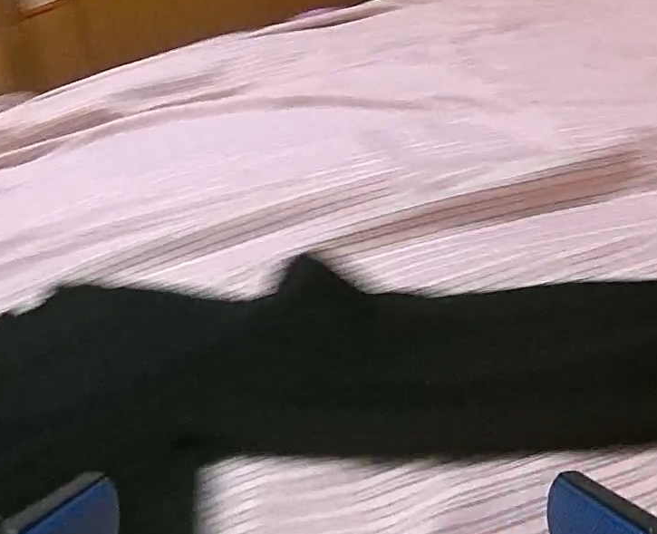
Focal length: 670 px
Prompt: How far away does the surface at (276,220) sit from the point where this was shot (centimetres)? Round it. Say it as you would aloud.
Response: forty-nine centimetres

Prompt: What's the distance from my viewpoint to the surface at (432,389) (centimetres)? Round it. Say it as you would aloud.
Response: thirty centimetres

Prompt: Next, the distance between the surface at (276,220) and the surface at (178,235). I need it in centimetres. Round it. Say it as you would aloud.
Response: eight centimetres

Prompt: Does the surface at (395,444) lie farther from the camera than the surface at (400,30)? Yes or no?
Response: no

